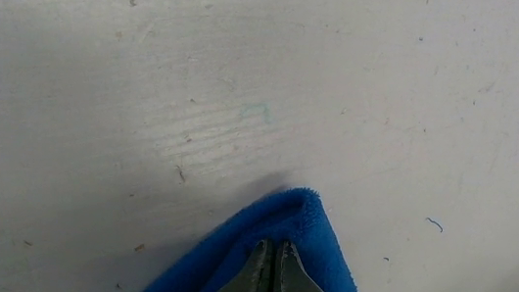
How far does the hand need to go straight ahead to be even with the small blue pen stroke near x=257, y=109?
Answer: About 3.8 centimetres
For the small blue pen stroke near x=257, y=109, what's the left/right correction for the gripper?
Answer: Left 0.8 centimetres
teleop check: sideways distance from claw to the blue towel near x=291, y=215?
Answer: Right 0.5 centimetres
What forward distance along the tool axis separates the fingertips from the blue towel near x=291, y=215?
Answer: About 1.4 centimetres
